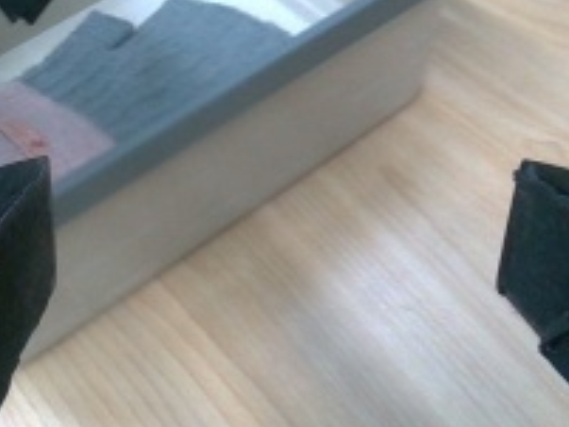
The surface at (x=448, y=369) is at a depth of 227 mm.
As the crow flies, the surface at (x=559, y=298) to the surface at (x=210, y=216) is 168 mm.
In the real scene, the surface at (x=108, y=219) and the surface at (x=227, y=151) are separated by 48 mm, point to point.
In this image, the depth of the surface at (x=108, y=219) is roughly 198 mm.
